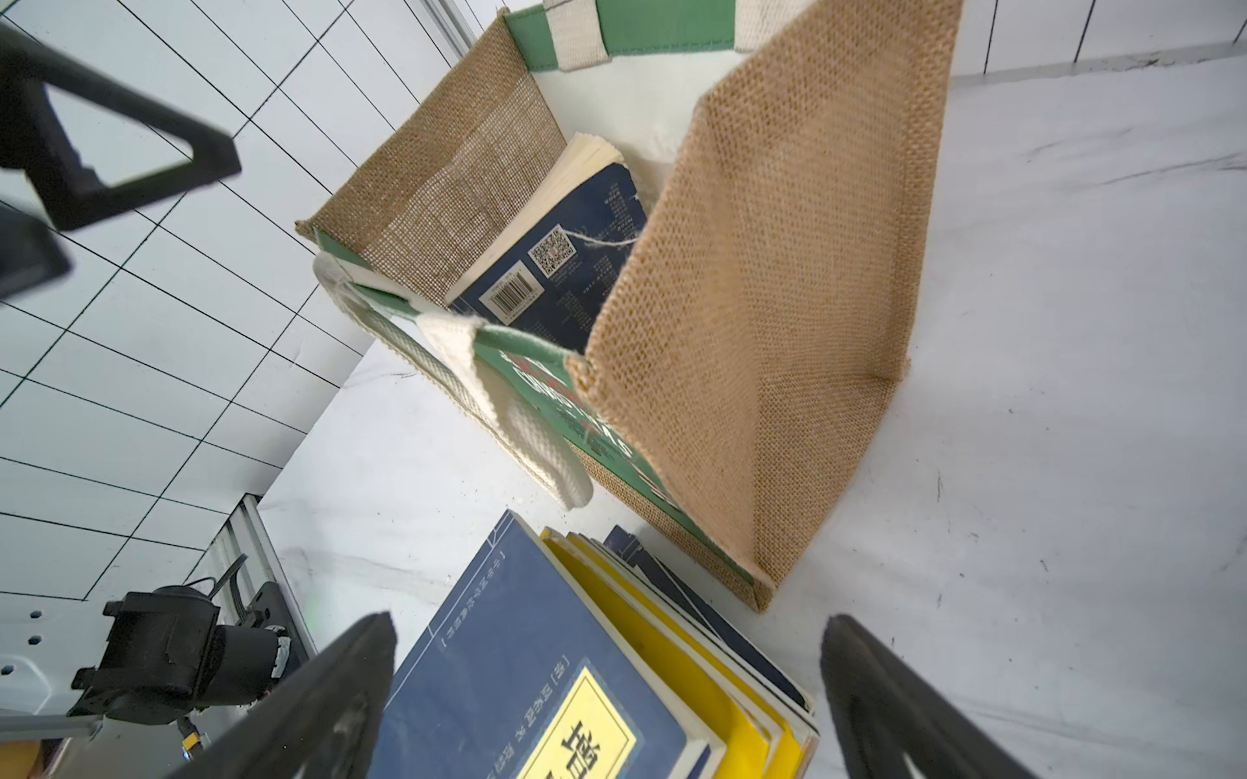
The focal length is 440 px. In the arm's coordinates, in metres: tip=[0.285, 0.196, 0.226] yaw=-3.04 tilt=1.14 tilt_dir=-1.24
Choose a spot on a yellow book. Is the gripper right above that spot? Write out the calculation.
Yellow book: at (690, 680)
Spot straight below the gripper: (729, 678)
Offset right in the image ≈ -0.013 m
Offset up in the image ≈ -0.001 m
Image right, in the arm's axes = (cos(yaw), sin(yaw)) = (cos(-3.04), sin(-3.04)) = (-0.995, -0.101)
Image up, in the arm's axes = (-sin(yaw), cos(yaw)) = (0.101, -0.995)
Move = offset right · image right + offset up · image up = -0.013 · (-0.995, -0.101) + (-0.001) · (0.101, -0.995) = (0.013, 0.002) m
New position = tip + move = (0.285, 0.196) + (0.013, 0.002) = (0.298, 0.198) m
Distance to move = √(0.013² + 0.002²) = 0.013 m
Lined up (within 0.02 m)? 0.013 < 0.02, so yes
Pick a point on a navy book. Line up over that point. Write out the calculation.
Navy book: at (521, 693)
Spot straight below the gripper: (729, 678)
Offset right in the image ≈ -0.077 m
Offset up in the image ≈ -0.005 m
Image right, in the arm's axes = (cos(yaw), sin(yaw)) = (cos(-3.04), sin(-3.04)) = (-0.995, -0.101)
Image up, in the arm's axes = (-sin(yaw), cos(yaw)) = (0.101, -0.995)
Move = offset right · image right + offset up · image up = -0.077 · (-0.995, -0.101) + (-0.005) · (0.101, -0.995) = (0.076, 0.013) m
New position = tip + move = (0.285, 0.196) + (0.076, 0.013) = (0.361, 0.209) m
Distance to move = √(0.076² + 0.013²) = 0.077 m
Lined up to begin with (within 0.02 m)? 0.077 ≥ 0.02, so no
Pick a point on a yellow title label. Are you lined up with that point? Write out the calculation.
Yellow title label: at (586, 742)
Spot straight below the gripper: (729, 678)
Offset right in the image ≈ -0.045 m
Offset up in the image ≈ -0.020 m
Image right, in the arm's axes = (cos(yaw), sin(yaw)) = (cos(-3.04), sin(-3.04)) = (-0.995, -0.101)
Image up, in the arm's axes = (-sin(yaw), cos(yaw)) = (0.101, -0.995)
Move = offset right · image right + offset up · image up = -0.045 · (-0.995, -0.101) + (-0.020) · (0.101, -0.995) = (0.043, 0.024) m
New position = tip + move = (0.285, 0.196) + (0.043, 0.024) = (0.328, 0.220) m
Distance to move = √(0.043² + 0.024²) = 0.049 m
Lined up (within 0.02 m)? 0.049 ≥ 0.02, so no
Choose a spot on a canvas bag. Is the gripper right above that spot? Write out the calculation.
Canvas bag: at (773, 298)
Spot straight below the gripper: (729, 678)
Offset right in the image ≈ 0.052 m
Offset up in the image ≈ 0.117 m
Image right, in the arm's axes = (cos(yaw), sin(yaw)) = (cos(-3.04), sin(-3.04)) = (-0.995, -0.101)
Image up, in the arm's axes = (-sin(yaw), cos(yaw)) = (0.101, -0.995)
Move = offset right · image right + offset up · image up = 0.052 · (-0.995, -0.101) + 0.117 · (0.101, -0.995) = (-0.040, -0.122) m
New position = tip + move = (0.285, 0.196) + (-0.040, -0.122) = (0.245, 0.074) m
Distance to move = √((-0.040)² + (-0.122)²) = 0.128 m
Lined up (within 0.02 m)? 0.128 ≥ 0.02, so no
